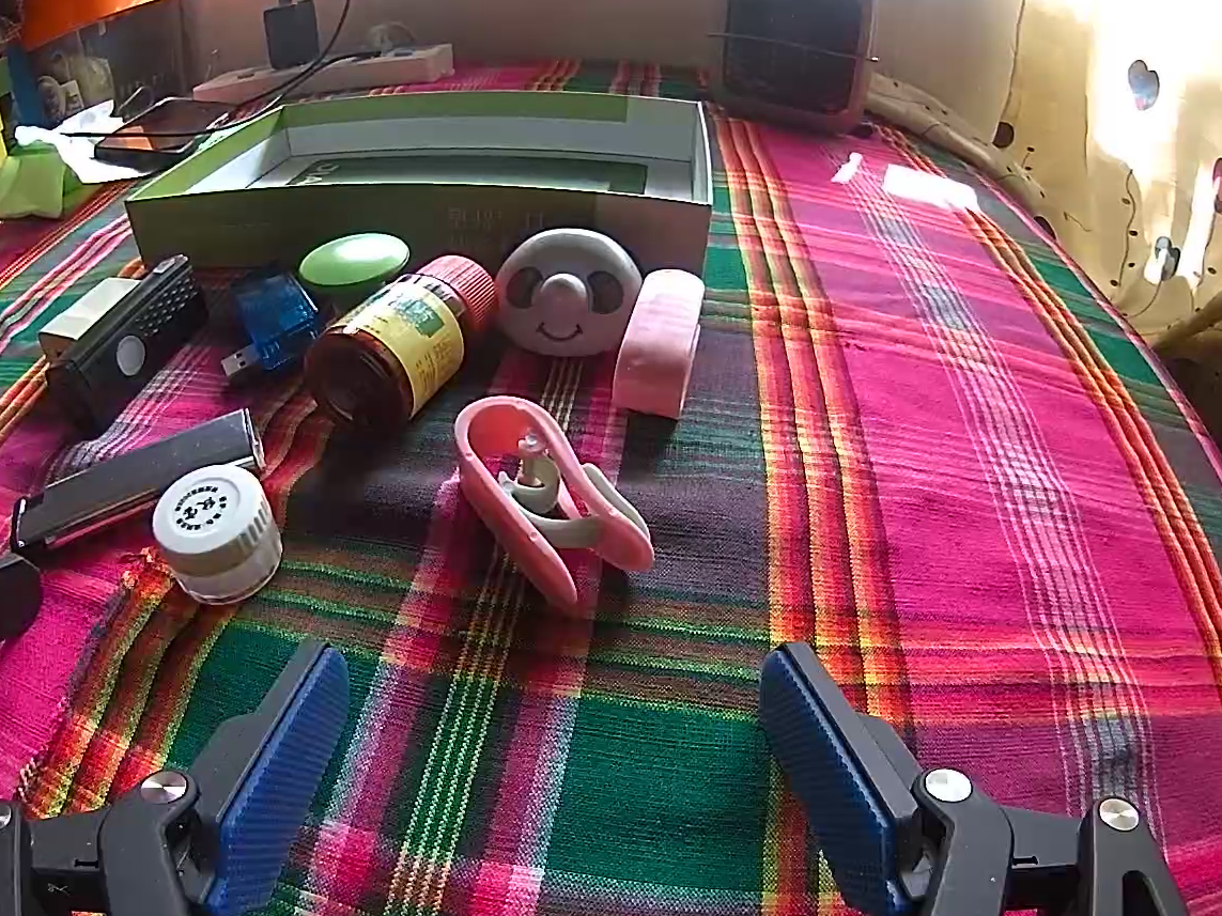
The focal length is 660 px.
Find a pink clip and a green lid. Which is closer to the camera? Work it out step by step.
Pink clip: pixel (555, 482), depth ≈ 13.4 cm
Green lid: pixel (353, 260), depth ≈ 18.0 cm
Comparison: 13.4 < 18.0
Closer to the camera: pink clip
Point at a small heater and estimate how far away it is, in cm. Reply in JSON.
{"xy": [799, 14], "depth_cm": 34.2}
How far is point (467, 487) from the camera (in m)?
0.14
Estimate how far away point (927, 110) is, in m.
0.45
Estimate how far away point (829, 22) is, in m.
0.34
